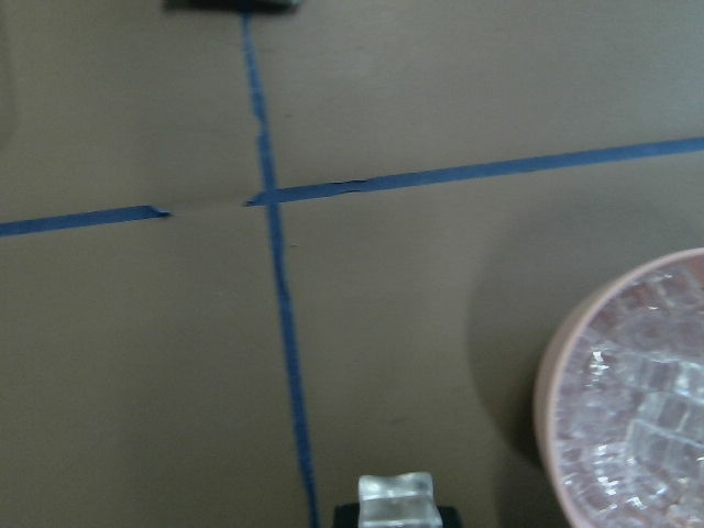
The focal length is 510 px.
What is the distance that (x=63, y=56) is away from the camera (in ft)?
1.216

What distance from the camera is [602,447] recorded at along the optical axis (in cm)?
31.1

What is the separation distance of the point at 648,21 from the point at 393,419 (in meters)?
0.352

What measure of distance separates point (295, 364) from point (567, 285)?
0.206 meters

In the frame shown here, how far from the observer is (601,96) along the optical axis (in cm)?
37.7

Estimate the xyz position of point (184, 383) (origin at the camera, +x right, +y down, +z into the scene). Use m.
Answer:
(-0.121, 0.087, 0.363)

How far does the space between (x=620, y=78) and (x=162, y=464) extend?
0.438 metres

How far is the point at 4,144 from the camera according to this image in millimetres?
367

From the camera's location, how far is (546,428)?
27.2 cm

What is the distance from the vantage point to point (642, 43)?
0.380 meters

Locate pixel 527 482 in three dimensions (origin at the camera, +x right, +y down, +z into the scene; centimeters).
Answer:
(12.5, 15.8, 36.4)

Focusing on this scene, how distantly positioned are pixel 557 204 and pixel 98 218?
334mm

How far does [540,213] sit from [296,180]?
18.0cm

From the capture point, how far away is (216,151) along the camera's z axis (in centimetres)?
37.0

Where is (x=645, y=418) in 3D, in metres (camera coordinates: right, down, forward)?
(0.178, 0.095, 0.310)

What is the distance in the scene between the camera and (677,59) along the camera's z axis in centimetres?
38.0

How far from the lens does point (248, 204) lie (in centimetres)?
36.9

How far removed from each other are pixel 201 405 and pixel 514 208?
26.7cm
